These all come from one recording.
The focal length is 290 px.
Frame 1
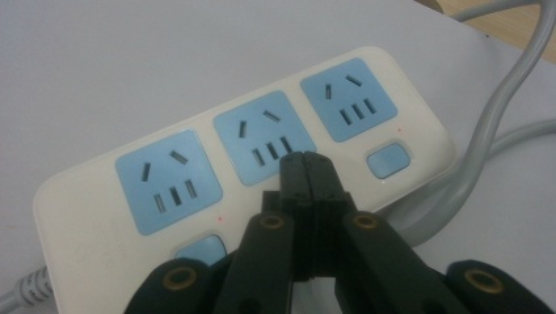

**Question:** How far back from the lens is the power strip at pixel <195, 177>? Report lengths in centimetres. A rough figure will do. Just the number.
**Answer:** 11

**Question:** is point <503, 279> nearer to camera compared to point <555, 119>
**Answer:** yes

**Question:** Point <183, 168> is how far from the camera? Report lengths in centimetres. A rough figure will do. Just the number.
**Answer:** 11

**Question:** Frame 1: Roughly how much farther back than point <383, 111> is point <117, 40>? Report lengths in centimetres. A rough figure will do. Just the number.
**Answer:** 4

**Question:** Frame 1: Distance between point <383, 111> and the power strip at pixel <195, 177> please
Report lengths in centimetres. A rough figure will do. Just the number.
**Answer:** 8

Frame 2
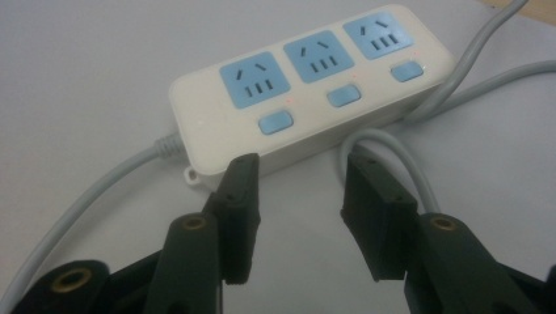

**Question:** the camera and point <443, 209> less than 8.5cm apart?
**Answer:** no

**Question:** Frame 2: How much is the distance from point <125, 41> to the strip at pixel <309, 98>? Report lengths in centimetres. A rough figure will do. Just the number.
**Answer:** 17

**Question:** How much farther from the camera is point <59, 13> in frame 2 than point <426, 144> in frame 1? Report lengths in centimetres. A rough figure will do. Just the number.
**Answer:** 13

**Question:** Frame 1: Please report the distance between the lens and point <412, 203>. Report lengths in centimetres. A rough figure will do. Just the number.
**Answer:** 14

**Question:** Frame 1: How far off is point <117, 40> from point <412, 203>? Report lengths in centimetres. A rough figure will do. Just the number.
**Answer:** 19

